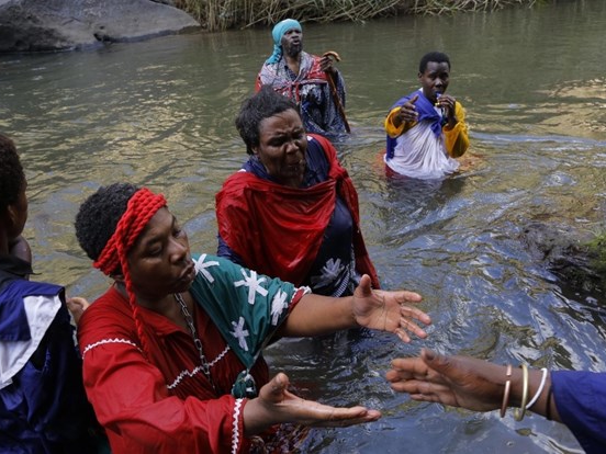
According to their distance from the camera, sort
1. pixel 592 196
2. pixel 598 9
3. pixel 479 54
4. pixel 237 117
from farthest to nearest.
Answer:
1. pixel 598 9
2. pixel 479 54
3. pixel 592 196
4. pixel 237 117

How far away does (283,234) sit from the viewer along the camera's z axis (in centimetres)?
316

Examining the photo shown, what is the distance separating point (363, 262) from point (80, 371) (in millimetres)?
1903

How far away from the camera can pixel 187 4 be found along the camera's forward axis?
55.0 ft

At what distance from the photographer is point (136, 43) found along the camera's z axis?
15.0m

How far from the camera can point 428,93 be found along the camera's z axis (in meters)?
5.68

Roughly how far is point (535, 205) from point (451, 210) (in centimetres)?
65

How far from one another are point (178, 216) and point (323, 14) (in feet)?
39.5

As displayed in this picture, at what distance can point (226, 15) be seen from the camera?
16.0 meters

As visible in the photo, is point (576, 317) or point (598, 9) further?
point (598, 9)

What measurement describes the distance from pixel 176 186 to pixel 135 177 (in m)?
0.56

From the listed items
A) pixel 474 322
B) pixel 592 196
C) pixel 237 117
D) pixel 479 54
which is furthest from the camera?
pixel 479 54

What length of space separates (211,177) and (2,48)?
1069cm

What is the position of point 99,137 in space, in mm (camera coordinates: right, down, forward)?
(-2415, -1061, 7791)

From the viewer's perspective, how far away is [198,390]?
213 cm

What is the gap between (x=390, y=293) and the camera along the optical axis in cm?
223

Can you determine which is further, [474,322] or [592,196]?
[592,196]

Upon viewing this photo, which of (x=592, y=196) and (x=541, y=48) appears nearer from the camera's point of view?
(x=592, y=196)

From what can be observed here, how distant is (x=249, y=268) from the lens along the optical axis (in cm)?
316

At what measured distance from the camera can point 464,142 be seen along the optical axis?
5.81 meters

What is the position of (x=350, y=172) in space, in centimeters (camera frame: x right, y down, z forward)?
(46, -53, 637)

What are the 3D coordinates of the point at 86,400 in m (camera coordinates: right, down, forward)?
(-0.66, 0.53, 1.99)

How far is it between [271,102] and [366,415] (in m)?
1.68
